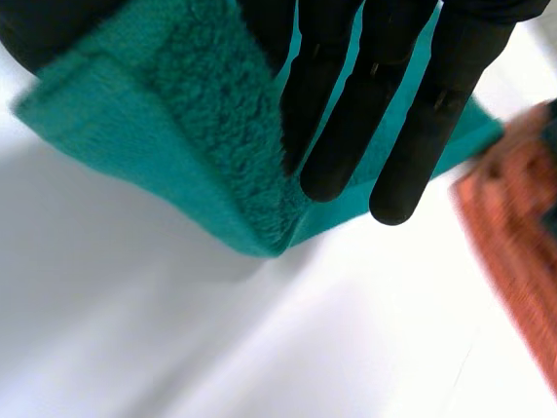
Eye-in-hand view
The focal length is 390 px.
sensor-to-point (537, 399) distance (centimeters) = 26.6
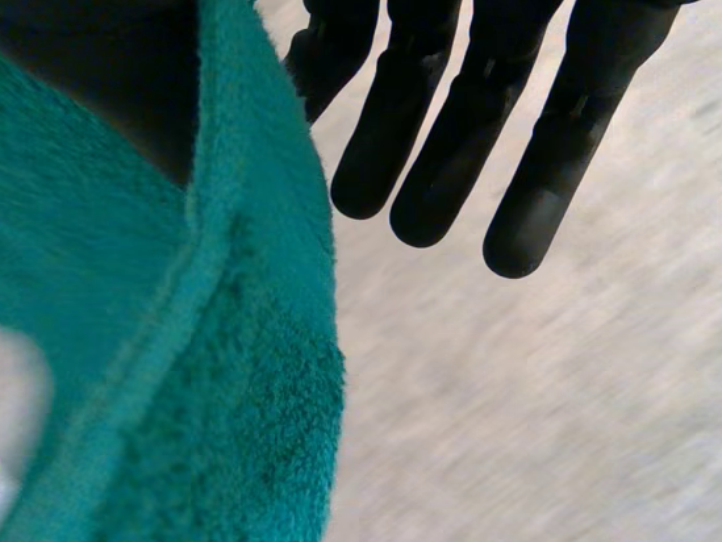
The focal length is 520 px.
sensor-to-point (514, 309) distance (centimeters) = 57.5
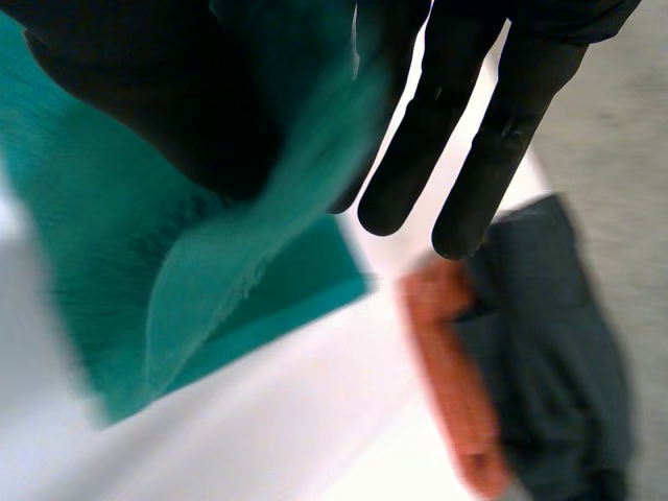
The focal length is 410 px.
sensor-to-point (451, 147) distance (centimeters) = 47.0
